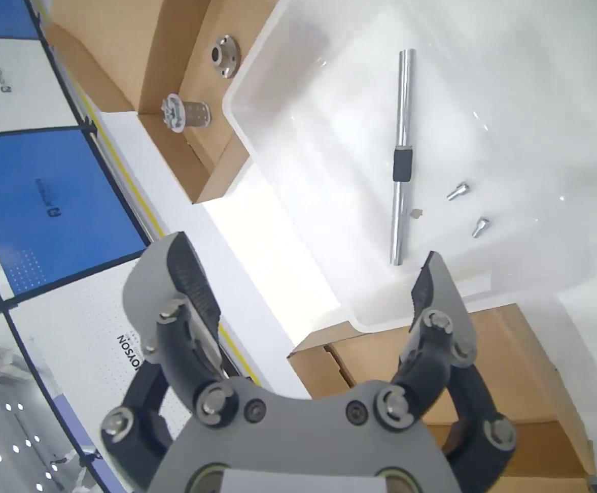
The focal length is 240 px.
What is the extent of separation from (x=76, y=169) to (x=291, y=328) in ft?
7.428

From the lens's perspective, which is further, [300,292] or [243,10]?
[300,292]

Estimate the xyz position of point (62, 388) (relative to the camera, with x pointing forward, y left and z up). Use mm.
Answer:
(1241, 1323, -796)

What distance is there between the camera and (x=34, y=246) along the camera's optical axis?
1.430m

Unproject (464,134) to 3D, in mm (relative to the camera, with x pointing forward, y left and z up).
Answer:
(222, -156, 105)

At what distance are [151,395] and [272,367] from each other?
5.841ft

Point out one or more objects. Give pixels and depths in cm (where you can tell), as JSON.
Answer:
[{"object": "rod", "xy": [406, 101], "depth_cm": 23.2}, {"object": "clear tray", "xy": [338, 74]}]

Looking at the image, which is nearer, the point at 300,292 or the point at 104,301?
the point at 300,292

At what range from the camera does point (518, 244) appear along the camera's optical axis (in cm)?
22.8

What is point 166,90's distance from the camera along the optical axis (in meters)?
0.408

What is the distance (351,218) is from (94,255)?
2.001m

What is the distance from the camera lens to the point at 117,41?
1.193ft

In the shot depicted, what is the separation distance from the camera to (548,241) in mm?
214

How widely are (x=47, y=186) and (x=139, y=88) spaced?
1.969 m

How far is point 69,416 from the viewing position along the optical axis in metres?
1.226

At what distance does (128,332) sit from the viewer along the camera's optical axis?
155.5cm

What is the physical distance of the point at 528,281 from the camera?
225mm

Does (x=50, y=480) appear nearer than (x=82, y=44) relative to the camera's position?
No
